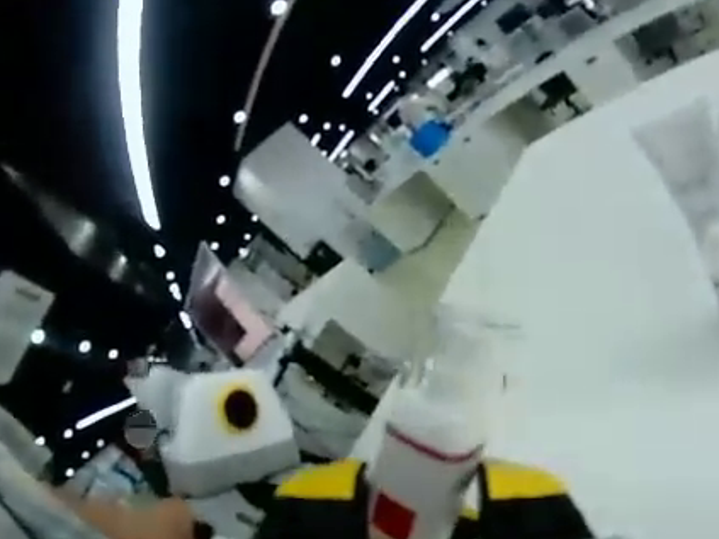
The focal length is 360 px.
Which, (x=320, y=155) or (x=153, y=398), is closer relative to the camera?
(x=153, y=398)

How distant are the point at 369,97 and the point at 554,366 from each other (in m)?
6.166

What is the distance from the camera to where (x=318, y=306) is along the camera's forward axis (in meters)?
2.086

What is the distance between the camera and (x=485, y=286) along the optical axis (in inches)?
23.14

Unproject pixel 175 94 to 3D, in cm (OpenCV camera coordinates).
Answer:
(-178.5, -165.5, 274.0)

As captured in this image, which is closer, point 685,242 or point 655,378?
point 655,378

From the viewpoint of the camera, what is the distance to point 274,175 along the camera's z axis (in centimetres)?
474.8

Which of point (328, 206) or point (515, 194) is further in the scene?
point (328, 206)

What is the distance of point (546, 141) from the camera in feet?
2.901

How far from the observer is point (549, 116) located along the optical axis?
9.033 feet

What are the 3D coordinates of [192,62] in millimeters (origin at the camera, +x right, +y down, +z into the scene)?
(-1568, -1864, 2550)

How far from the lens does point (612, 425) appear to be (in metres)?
0.218

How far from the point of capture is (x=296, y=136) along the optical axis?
4.947 m

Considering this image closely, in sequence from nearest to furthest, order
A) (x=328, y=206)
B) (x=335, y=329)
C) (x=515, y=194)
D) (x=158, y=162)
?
(x=515, y=194) → (x=335, y=329) → (x=158, y=162) → (x=328, y=206)

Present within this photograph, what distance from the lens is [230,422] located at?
169 millimetres

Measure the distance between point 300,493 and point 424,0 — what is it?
5498mm

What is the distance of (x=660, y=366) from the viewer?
212 millimetres

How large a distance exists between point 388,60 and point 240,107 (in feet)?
9.818

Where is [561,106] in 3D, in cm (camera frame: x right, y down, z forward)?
(174.6, -155.4, 261.6)

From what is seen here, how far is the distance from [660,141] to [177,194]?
4.914 m

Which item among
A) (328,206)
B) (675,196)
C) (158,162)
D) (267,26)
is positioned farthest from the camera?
(328,206)

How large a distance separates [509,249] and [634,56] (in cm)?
230.7

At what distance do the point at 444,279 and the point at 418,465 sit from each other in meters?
2.769
